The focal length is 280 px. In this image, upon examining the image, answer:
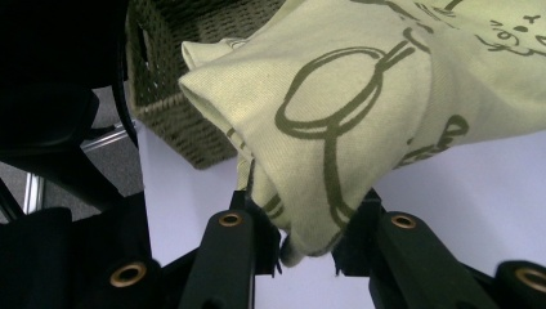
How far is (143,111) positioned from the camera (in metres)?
0.221

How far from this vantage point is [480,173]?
26.6 cm

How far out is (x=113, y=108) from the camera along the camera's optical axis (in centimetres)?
125.4

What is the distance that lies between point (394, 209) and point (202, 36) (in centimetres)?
35.5

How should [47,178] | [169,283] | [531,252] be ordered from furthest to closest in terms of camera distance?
[47,178]
[531,252]
[169,283]

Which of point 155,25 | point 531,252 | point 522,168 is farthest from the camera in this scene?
point 155,25

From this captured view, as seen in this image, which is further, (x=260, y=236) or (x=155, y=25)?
(x=155, y=25)

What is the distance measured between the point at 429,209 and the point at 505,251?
6.4 centimetres

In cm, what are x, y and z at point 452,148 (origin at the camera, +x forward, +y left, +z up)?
(28.1, -18.2, 0.6)

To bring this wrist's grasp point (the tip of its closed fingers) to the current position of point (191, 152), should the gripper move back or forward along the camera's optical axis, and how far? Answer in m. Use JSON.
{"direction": "forward", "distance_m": 0.182}

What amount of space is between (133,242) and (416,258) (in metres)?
0.367

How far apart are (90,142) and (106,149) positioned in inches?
3.34

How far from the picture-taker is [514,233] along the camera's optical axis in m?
0.240

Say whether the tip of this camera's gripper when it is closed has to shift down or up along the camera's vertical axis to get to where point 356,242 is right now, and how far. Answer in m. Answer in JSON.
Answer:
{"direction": "down", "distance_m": 0.018}

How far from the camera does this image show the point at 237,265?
5.6cm

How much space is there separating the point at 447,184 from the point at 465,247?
58 mm

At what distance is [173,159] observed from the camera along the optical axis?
1.123 ft

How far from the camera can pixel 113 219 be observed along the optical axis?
0.374 metres

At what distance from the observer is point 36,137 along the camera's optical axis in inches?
11.92

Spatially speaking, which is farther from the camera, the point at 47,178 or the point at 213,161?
the point at 47,178

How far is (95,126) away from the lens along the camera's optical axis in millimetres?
1235

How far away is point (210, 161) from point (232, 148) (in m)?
0.031

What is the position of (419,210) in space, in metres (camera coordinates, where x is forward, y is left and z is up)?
(0.262, -0.138, -0.053)

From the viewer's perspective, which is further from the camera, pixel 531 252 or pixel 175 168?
pixel 175 168

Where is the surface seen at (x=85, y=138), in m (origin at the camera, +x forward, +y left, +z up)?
(0.317, 0.213, 0.018)

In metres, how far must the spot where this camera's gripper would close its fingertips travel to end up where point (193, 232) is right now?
0.220

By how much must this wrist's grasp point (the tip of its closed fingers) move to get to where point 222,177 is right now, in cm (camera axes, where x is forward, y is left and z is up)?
(20.5, 6.6, -1.9)
